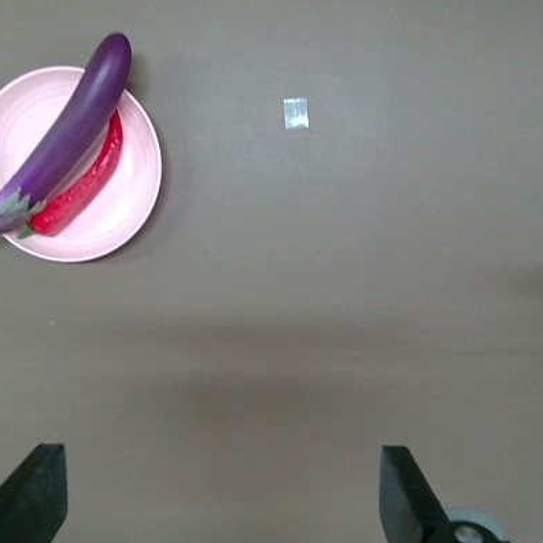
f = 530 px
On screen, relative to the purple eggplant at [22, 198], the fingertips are lower.
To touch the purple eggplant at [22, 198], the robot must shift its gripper 221mm left, 87mm up and 359mm forward.
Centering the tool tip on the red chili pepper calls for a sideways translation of 185mm left.
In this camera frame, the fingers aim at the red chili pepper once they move up.
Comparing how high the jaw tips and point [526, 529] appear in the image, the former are higher.
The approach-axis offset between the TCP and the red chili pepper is 391mm.
